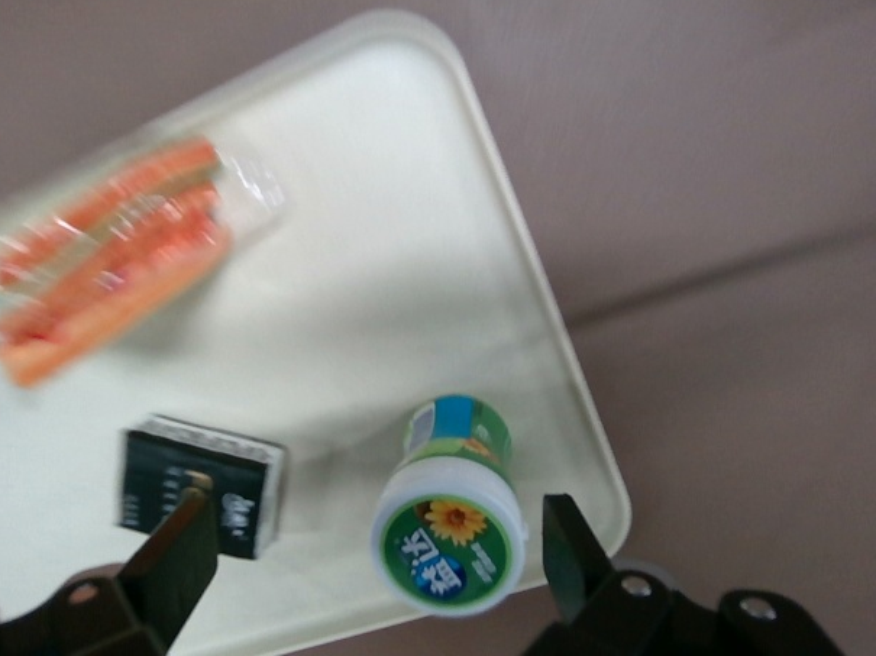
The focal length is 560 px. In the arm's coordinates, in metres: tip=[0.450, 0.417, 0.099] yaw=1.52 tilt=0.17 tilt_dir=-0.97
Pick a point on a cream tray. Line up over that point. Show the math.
Cream tray: pixel (384, 296)
Where the gripper would land: (431, 367)
Gap right in the image: about -0.021 m
Gap up in the image: about 0.034 m
Image right, in the arm's axes = (cos(yaw), sin(yaw)) = (cos(1.52), sin(1.52)) = (0.051, 0.999)
Image up, in the arm's axes = (-sin(yaw), cos(yaw)) = (-0.999, 0.051)
Move = gap right * image right + gap up * image up = -0.021 * (0.051, 0.999) + 0.034 * (-0.999, 0.051) = (-0.035, -0.019) m
New position = tip + move = (0.450, 0.417) + (-0.035, -0.019) = (0.415, 0.398) m
Distance to move = sqrt((-0.035)^2 + (-0.019)^2) = 0.040 m
Lined up to begin with (within 0.02 m)? 0.040 >= 0.02, so no
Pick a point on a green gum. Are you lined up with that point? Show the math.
Green gum: pixel (449, 540)
Where the gripper would land: (431, 367)
Gap right in the image: about 0.016 m
Gap up in the image: about -0.033 m
Image right, in the arm's axes = (cos(yaw), sin(yaw)) = (cos(1.52), sin(1.52)) = (0.051, 0.999)
Image up, in the arm's axes = (-sin(yaw), cos(yaw)) = (-0.999, 0.051)
Move = gap right * image right + gap up * image up = 0.016 * (0.051, 0.999) + (-0.033) * (-0.999, 0.051) = (0.034, 0.014) m
New position = tip + move = (0.450, 0.417) + (0.034, 0.014) = (0.484, 0.431) m
Distance to move = sqrt(0.034^2 + 0.014^2) = 0.037 m
Lined up (within 0.02 m)? 0.037 >= 0.02, so no
